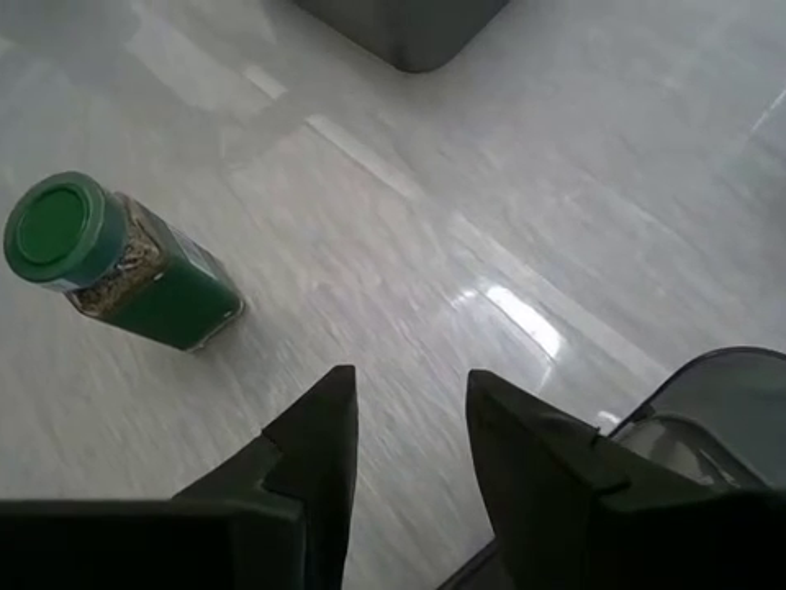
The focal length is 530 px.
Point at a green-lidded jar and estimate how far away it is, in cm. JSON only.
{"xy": [95, 248], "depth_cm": 19.2}
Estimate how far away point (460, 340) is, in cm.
25.2
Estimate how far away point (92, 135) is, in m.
0.357
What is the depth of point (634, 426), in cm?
22.3
